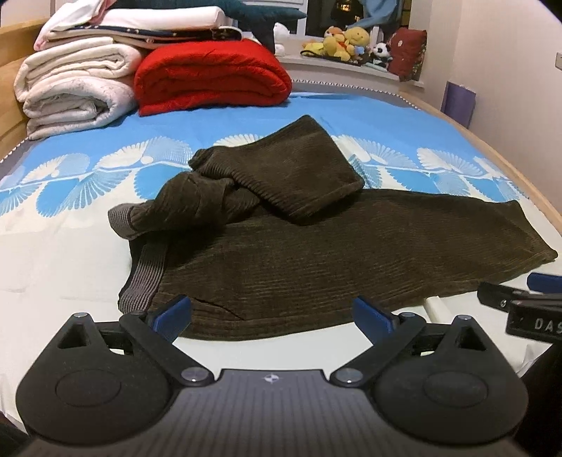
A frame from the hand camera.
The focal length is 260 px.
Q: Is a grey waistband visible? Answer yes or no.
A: Yes.
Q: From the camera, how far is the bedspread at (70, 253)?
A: Approx. 33.0 centimeters.
